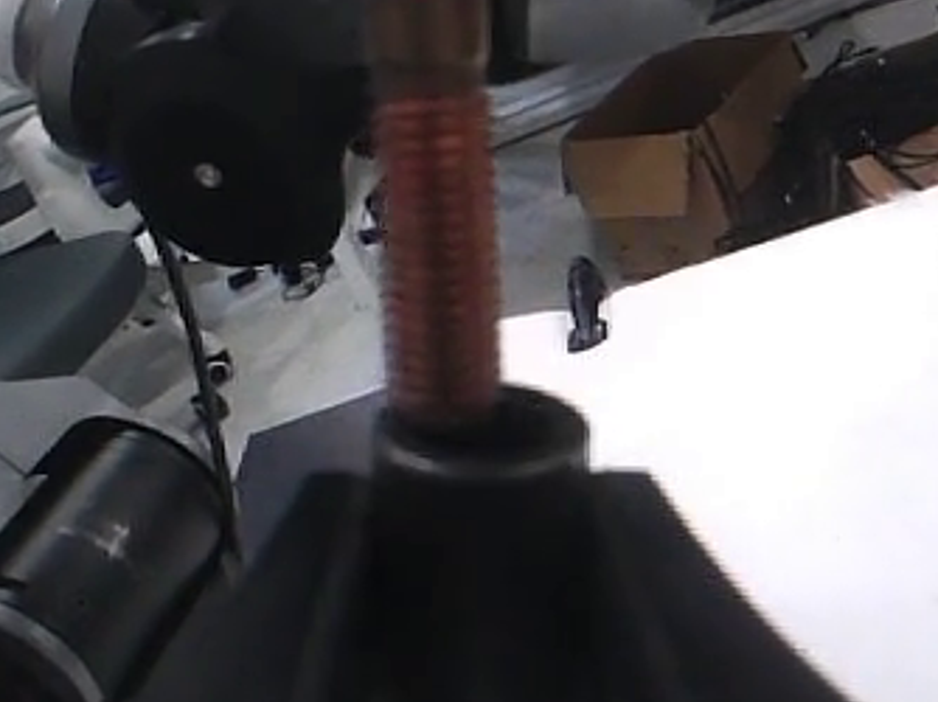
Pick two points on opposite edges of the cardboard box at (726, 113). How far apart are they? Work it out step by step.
Physical span ≈ 40.9 cm
Edges: (599, 232), (796, 49)
Apparent span = √((796 - 599)² + (232 - 49)²) = 269 px
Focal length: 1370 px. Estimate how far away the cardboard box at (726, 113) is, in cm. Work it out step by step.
Distance from the camera = focal length · physical span / apparent span = 1370 · 40.9 / 269 = 208.3 cm
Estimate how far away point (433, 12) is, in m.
0.098
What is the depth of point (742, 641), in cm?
8.7
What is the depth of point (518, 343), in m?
0.725
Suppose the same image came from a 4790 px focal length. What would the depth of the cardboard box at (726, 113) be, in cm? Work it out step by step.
Distance from the camera = focal length · physical span / apparent span = 4790 · 40.9 / 269 = 728.3 cm
